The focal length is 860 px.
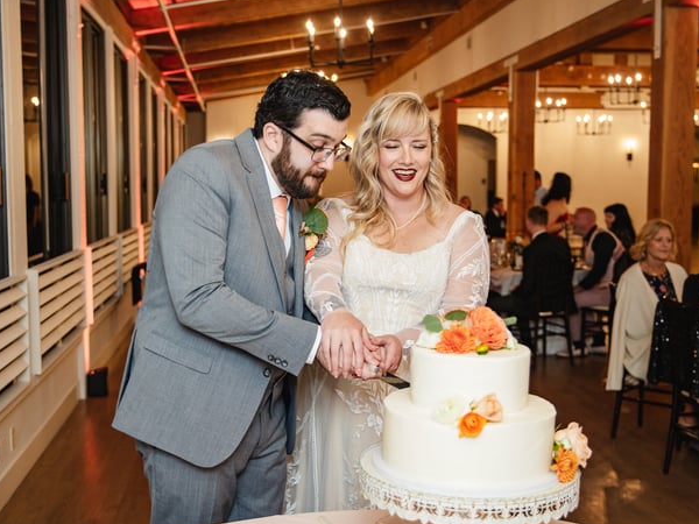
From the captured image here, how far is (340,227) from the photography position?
2890 mm

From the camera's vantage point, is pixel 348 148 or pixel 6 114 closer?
pixel 348 148

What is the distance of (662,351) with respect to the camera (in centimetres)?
521

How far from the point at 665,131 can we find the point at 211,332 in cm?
590

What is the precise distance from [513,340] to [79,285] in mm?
5451

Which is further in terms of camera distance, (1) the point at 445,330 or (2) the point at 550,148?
(2) the point at 550,148

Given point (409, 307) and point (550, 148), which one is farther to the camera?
point (550, 148)

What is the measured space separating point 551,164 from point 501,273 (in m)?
12.0

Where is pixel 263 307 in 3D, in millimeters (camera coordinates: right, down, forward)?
(-226, 122, 2272)

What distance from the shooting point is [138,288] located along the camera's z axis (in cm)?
977

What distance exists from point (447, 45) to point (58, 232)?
9.13 m

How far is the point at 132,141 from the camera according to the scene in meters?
10.7

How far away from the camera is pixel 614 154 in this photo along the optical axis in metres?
20.5

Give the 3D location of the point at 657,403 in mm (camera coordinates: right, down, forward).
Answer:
(2039, 937, 5675)

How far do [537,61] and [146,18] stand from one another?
500 centimetres

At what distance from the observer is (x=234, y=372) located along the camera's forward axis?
232 centimetres

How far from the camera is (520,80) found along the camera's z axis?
11054mm

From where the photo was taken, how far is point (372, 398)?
2.97 m

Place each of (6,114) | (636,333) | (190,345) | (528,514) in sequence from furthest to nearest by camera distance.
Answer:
(636,333) > (6,114) > (190,345) > (528,514)

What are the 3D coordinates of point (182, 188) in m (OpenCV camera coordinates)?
(-0.43, -0.19, 2.20)

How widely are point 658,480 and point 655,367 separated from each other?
0.68 meters

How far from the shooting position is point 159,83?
14.8 meters

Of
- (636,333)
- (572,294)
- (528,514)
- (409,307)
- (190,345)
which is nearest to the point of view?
(528,514)
